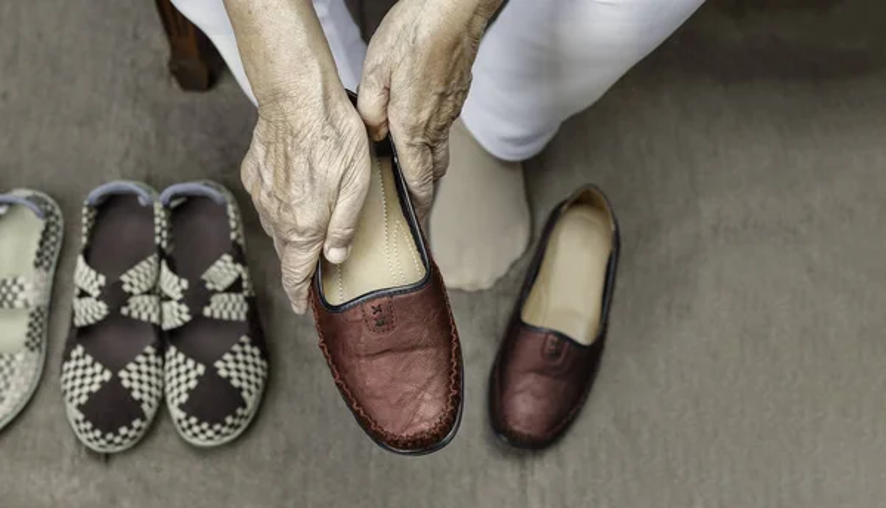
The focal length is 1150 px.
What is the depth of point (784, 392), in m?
1.022
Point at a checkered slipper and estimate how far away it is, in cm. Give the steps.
Pixel: (115, 318)
Edges: (107, 451), (124, 182)
Size in the image = √((124 − 107)² + (451 − 182)²) = 270 px
Actual size ≈ 23.4 cm
Depth = focal length × actual size / size in the image = 1150 × 23.4 / 270 = 99.7 cm
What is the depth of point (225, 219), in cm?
103.5
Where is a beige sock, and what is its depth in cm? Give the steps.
Pixel: (477, 216)
Edges: (459, 120), (477, 290)
Size in the image = √((477 − 459)² + (290 − 120)²) = 171 px
Actual size ≈ 15.4 cm
Depth = focal length × actual size / size in the image = 1150 × 15.4 / 171 = 103.6 cm
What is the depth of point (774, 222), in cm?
107.3
